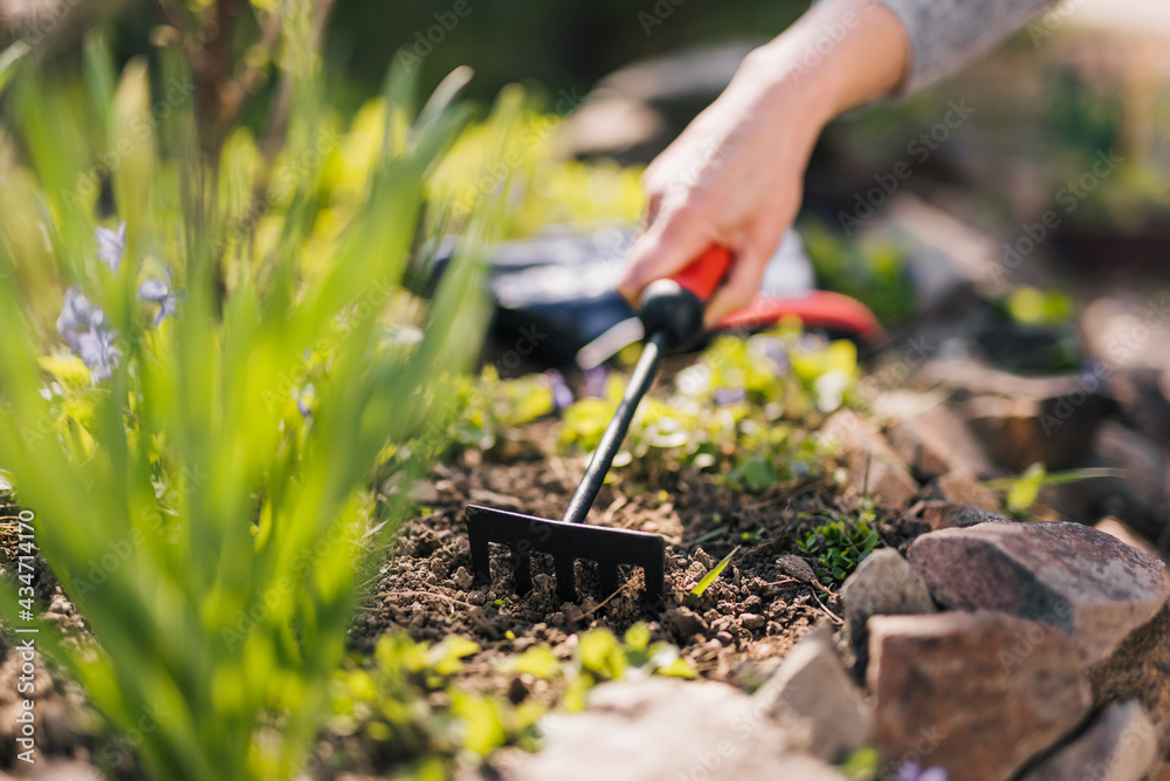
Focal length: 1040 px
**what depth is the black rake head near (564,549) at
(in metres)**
0.452 m

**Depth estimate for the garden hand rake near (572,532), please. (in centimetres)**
45.1 cm

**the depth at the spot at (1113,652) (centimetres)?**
41.5 cm

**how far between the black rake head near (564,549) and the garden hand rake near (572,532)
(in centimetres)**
0.9 cm

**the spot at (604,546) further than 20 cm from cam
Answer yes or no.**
yes

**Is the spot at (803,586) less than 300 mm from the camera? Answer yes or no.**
no

